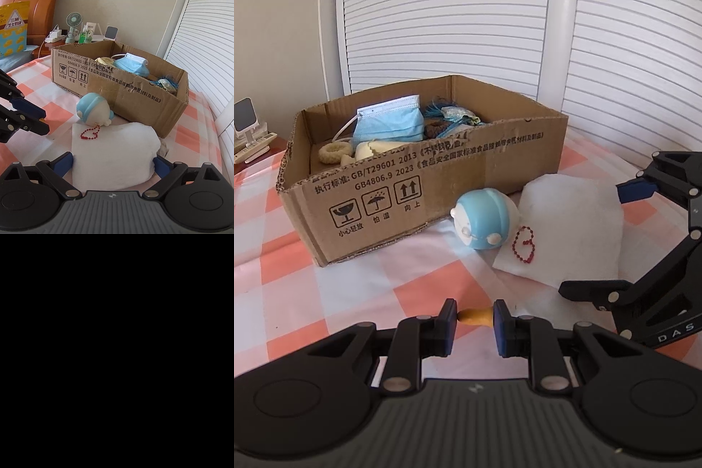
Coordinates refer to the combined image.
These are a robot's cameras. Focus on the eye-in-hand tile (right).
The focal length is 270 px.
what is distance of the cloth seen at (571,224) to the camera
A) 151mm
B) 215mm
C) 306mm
B)
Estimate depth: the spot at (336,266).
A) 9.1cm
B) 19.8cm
B)
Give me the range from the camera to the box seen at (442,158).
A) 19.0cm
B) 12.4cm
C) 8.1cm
A)
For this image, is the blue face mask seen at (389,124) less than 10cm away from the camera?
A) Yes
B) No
B)
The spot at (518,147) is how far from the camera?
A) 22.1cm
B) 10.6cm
A)
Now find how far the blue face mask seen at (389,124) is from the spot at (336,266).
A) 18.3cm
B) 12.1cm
A)
